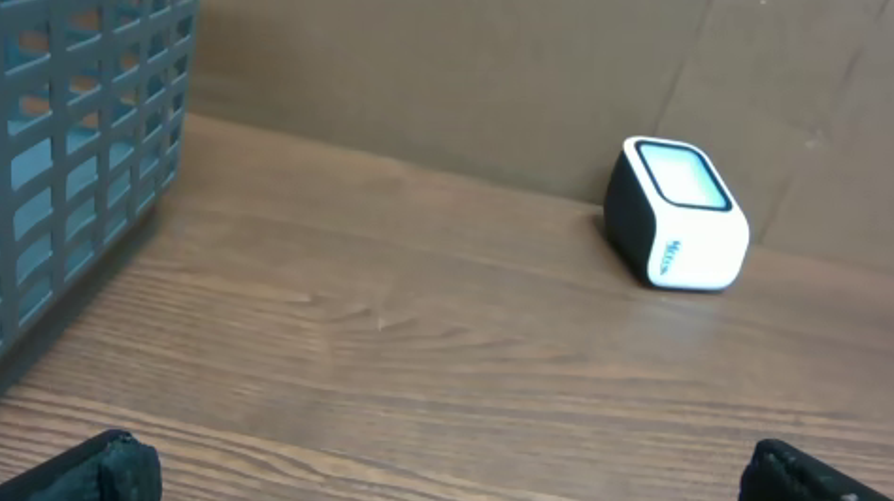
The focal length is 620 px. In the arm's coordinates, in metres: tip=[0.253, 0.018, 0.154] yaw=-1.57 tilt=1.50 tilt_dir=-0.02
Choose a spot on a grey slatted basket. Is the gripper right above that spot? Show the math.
Grey slatted basket: at (16, 10)
Spot straight below the gripper: below the image
Gap right in the image ≈ -0.149 m
Gap up in the image ≈ 0.151 m
Image right, in the arm's axes = (cos(yaw), sin(yaw)) = (cos(-1.57), sin(-1.57)) = (0.001, -1.000)
Image up, in the arm's axes = (-sin(yaw), cos(yaw)) = (1.000, 0.001)
Move = gap right × image right + gap up × image up = -0.149 × (0.001, -1.000) + 0.151 × (1.000, 0.001) = (0.151, 0.149) m
Goal = tip + move = (0.253, 0.018) + (0.151, 0.149) = (0.404, 0.167) m
Distance to move = √(0.151² + 0.149²) = 0.212 m
Lined up (within 0.02 m)? 0.212 ≥ 0.02, so no
